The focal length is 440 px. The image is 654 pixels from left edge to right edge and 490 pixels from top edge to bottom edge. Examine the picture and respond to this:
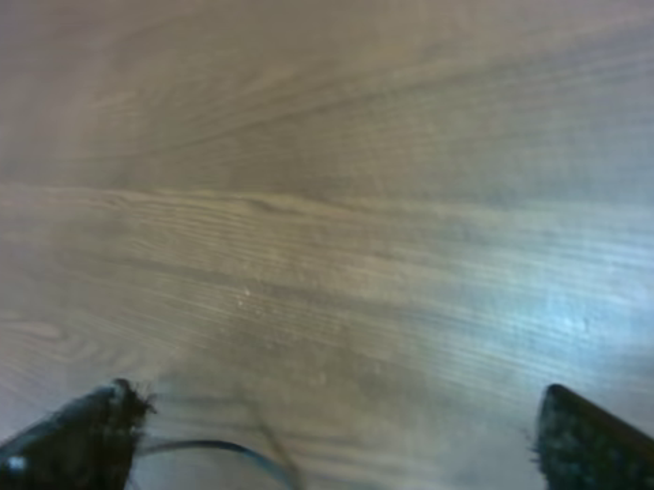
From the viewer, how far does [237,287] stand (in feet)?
1.213

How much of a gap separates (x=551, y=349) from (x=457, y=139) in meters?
0.146

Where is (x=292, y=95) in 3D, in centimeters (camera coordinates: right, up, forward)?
(-3.0, 13.0, 38.6)

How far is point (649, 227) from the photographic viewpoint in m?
0.227

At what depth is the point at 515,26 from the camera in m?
0.291

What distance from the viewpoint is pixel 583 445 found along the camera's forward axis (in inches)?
2.93

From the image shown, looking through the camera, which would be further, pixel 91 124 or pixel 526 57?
pixel 91 124

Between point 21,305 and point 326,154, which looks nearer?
point 326,154

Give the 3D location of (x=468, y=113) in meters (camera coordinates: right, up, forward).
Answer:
(0.096, 0.089, 0.296)

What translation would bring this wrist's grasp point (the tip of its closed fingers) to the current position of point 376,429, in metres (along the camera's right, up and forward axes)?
(0.028, -0.084, 0.187)

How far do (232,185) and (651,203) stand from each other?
0.313 m

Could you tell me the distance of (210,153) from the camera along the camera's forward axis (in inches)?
16.77

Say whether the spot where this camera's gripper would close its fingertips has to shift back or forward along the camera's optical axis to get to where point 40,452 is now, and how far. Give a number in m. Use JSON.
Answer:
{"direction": "back", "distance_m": 0.029}

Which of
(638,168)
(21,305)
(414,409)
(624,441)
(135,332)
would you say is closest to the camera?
(624,441)

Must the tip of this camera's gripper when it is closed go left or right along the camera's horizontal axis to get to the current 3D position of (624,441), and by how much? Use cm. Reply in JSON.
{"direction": "right", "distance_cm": 4.1}

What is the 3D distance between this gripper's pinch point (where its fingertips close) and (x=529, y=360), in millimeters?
188

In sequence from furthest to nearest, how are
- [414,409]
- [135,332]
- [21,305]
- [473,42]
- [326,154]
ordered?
[21,305] → [135,332] → [326,154] → [473,42] → [414,409]

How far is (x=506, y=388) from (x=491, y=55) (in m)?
0.218

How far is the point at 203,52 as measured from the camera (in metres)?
0.468

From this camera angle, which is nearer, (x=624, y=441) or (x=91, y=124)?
(x=624, y=441)

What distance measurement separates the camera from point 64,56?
64.2cm

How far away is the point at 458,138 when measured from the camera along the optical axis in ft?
0.969

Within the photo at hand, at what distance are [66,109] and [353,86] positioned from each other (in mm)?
450

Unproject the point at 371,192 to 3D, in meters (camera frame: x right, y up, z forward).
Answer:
(0.033, 0.038, 0.322)

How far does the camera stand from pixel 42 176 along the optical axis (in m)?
0.595

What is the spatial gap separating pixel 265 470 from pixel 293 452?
0.028 metres

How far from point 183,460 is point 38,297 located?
30.5 cm
